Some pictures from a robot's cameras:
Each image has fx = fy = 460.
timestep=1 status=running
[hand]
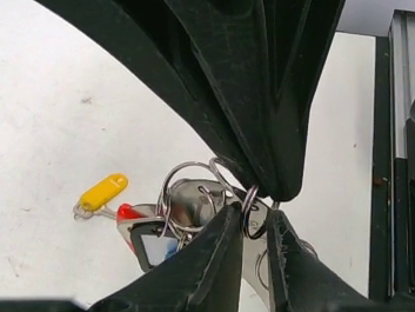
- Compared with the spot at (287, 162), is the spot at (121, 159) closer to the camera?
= no
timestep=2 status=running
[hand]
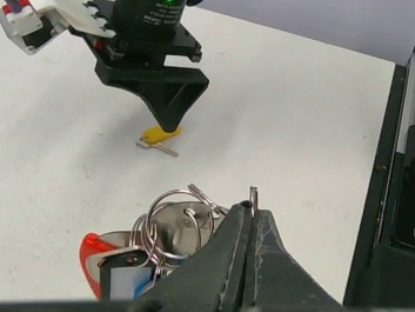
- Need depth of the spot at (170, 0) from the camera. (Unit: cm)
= 37.7
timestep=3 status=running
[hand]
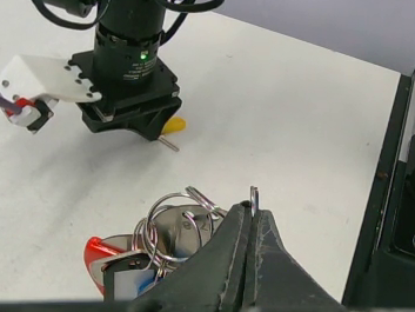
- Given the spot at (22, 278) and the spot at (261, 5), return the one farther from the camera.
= spot at (261, 5)
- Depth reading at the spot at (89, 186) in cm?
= 49.6
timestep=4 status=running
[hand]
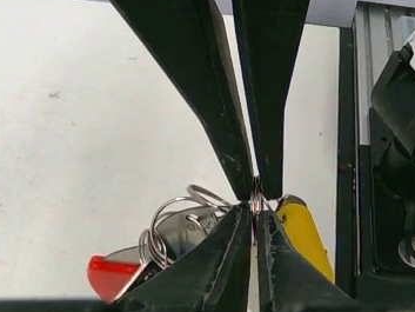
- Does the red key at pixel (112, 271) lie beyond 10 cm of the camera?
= yes
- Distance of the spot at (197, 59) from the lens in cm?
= 11.2
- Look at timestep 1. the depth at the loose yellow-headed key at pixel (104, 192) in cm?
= 44.6
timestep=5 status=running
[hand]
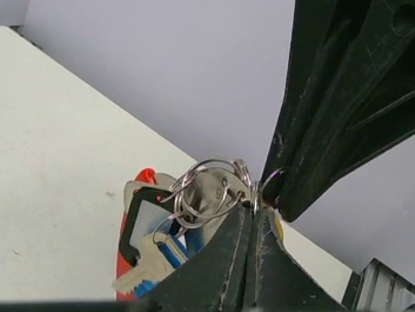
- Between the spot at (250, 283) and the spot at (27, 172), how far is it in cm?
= 52.3
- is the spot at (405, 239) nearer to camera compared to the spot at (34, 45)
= yes
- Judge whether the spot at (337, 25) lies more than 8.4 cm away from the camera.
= yes
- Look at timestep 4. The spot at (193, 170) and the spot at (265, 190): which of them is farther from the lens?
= spot at (193, 170)
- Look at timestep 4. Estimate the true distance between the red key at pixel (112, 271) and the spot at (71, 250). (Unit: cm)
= 25.9
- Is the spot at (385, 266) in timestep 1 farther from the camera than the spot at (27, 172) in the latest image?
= no
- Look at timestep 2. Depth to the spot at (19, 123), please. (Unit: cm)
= 56.3
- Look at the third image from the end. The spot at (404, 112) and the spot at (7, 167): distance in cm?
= 50.5
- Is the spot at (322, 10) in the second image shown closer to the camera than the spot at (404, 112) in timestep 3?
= no
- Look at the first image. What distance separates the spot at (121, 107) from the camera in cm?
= 52.5
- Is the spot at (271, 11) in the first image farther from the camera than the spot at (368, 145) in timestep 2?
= no
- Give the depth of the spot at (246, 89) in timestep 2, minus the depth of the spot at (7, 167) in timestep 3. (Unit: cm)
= 11.8
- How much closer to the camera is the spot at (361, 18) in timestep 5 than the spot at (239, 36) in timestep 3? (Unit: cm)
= 56.5
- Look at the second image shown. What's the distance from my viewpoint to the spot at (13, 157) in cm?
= 52.6
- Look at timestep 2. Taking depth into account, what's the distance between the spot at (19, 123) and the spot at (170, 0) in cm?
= 27.6
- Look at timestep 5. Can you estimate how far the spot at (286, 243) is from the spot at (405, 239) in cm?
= 19.2
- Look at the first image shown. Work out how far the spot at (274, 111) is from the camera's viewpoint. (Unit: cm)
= 11.1
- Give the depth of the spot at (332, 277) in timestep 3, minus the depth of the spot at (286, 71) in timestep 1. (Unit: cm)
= 32.1
